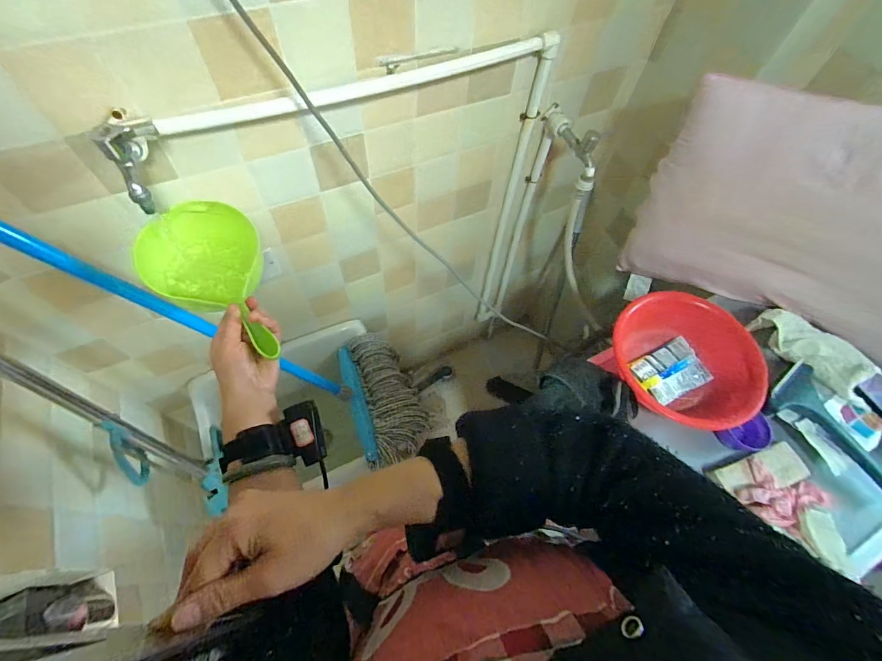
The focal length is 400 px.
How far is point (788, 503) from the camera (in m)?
0.615
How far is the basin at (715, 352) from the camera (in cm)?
73.0
